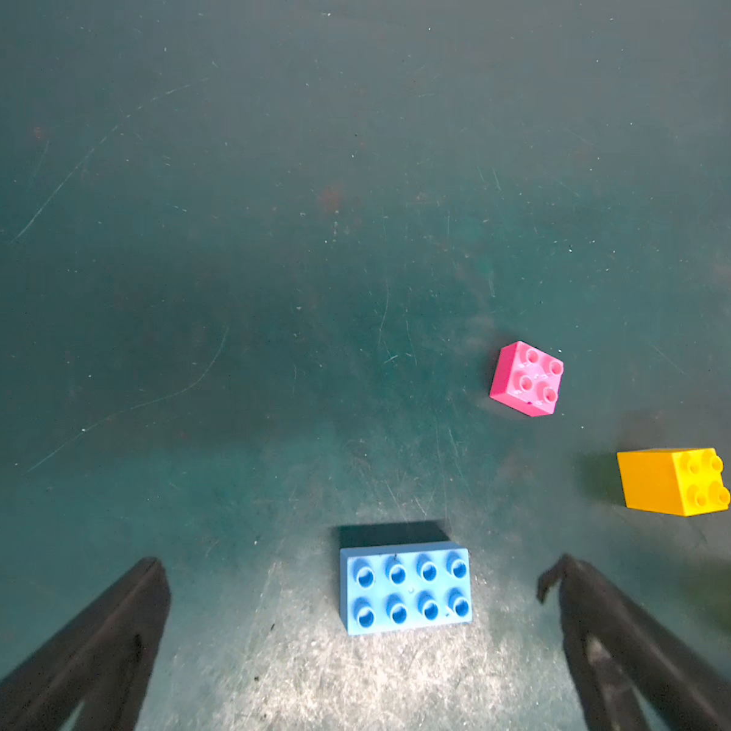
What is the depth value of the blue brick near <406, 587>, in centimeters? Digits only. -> 19.5
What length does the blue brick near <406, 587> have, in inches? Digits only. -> 2.5
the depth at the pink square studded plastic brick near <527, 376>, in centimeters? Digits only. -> 22.9
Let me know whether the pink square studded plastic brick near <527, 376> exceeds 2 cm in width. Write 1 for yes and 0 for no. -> 1
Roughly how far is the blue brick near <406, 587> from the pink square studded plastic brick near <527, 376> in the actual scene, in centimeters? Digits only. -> 12.2
